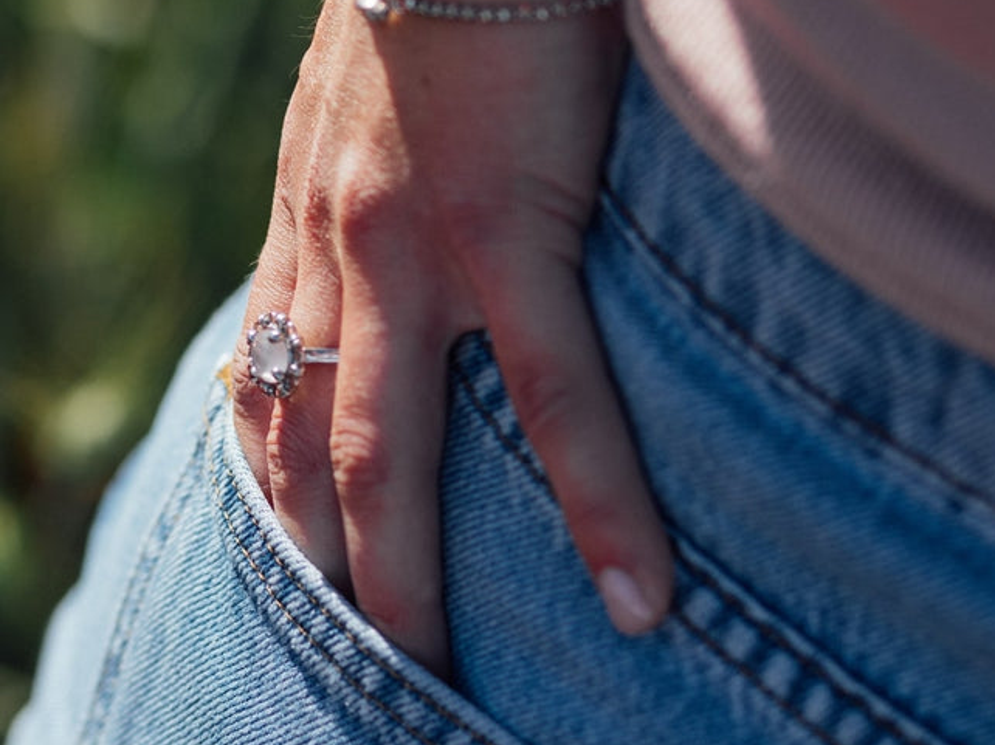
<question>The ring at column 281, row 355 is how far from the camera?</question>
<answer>About 472 mm.</answer>
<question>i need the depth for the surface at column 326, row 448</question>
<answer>About 469 mm.</answer>
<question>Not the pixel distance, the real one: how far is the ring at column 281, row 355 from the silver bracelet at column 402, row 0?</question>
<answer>About 70 mm.</answer>
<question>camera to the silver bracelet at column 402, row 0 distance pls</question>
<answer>About 455 mm.</answer>
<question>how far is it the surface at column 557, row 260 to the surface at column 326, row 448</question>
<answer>About 61 mm.</answer>
